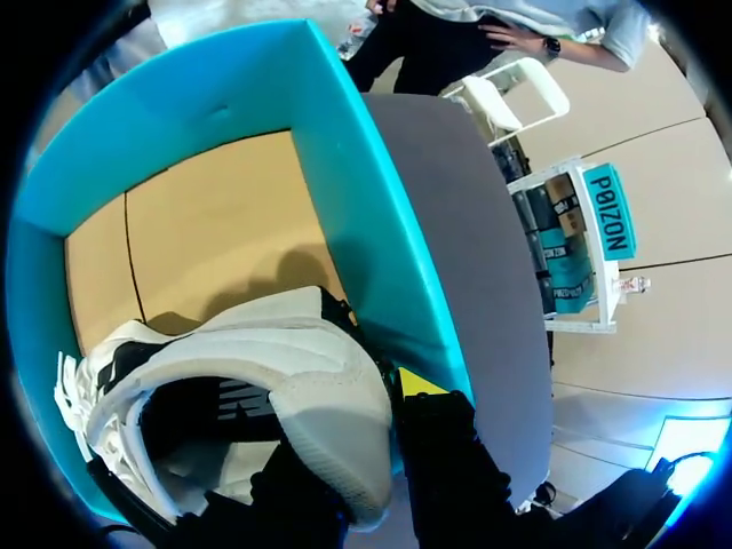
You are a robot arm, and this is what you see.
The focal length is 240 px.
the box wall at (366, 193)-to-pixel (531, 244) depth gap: 96.2 centimeters
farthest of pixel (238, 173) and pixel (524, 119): Pixel (524, 119)
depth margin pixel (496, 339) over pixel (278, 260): 10.1 centimeters
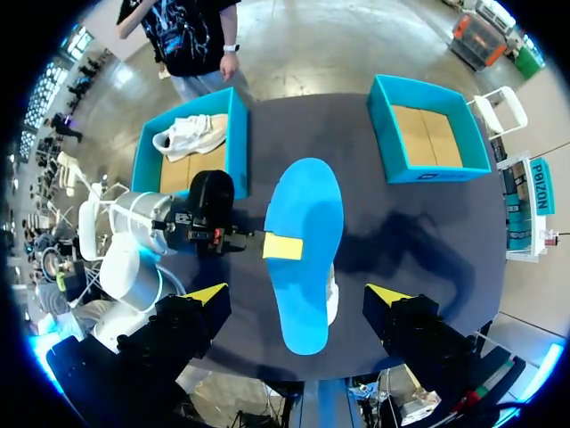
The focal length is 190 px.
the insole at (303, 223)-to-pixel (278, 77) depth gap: 119.3 centimeters
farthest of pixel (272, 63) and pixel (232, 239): Pixel (272, 63)
